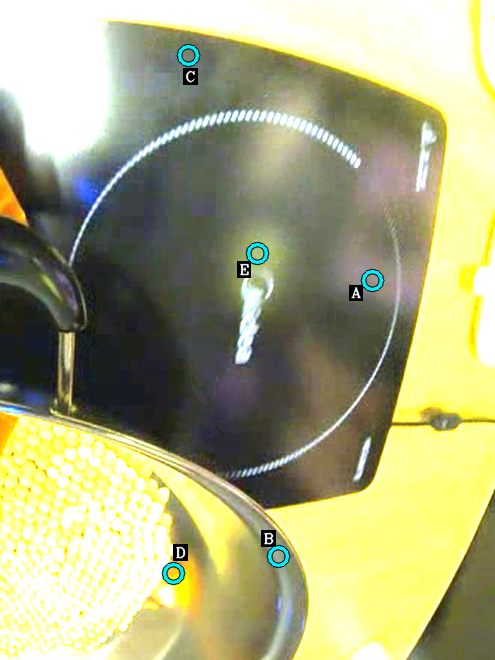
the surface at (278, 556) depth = 6 in
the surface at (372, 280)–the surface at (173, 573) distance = 8 in
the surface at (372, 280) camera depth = 11 in
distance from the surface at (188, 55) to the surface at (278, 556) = 9 in
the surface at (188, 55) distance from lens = 8 in
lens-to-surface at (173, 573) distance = 8 in
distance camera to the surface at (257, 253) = 10 in
